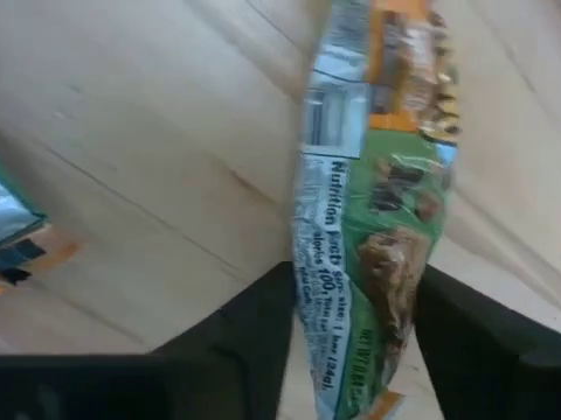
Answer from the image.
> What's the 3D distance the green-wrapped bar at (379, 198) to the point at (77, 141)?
I'd say 2.7 inches.
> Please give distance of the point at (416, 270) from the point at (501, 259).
Just about 1.9 inches.
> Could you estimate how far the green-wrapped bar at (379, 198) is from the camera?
3.2 inches from the camera.
